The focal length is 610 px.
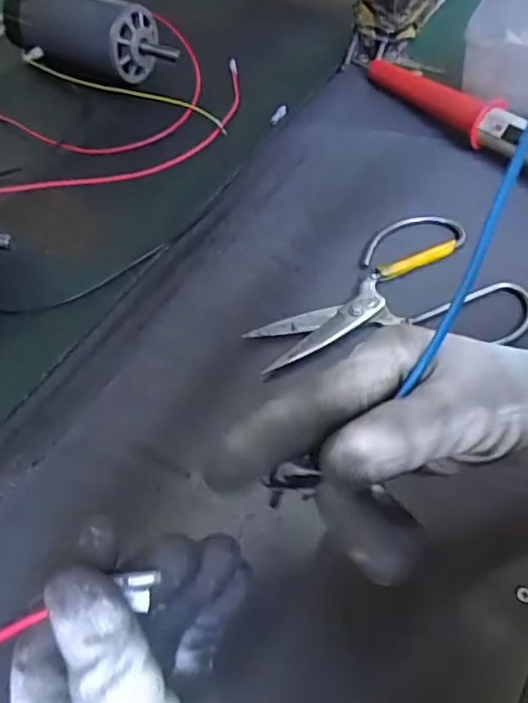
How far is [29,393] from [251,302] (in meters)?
0.17

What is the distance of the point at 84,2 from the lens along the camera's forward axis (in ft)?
2.15

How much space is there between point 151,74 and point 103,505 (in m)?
0.49

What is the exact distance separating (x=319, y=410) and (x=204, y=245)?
0.29 m

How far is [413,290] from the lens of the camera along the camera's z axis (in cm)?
44.5

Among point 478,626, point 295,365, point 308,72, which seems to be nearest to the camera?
point 478,626

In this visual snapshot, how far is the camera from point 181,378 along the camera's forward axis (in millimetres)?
416

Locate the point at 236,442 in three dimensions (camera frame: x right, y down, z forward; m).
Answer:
(-0.010, 0.033, 0.218)

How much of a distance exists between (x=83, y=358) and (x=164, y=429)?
87mm

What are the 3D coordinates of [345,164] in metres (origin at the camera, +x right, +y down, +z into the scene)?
(0.073, -0.169, 0.549)

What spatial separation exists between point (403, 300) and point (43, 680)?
0.33 metres

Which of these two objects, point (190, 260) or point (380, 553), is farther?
point (190, 260)

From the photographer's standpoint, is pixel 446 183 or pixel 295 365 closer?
pixel 295 365

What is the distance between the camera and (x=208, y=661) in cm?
24.8

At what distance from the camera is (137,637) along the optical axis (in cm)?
20.2

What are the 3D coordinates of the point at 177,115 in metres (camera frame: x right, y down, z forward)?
(-0.089, -0.241, 0.625)

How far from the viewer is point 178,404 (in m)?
0.40

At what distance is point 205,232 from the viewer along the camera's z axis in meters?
0.50

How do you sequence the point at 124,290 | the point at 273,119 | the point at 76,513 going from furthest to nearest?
the point at 273,119 → the point at 124,290 → the point at 76,513

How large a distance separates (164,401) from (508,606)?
237 mm

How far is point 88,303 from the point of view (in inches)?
18.43

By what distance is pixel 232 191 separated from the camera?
52.5cm

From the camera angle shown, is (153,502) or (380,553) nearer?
(380,553)
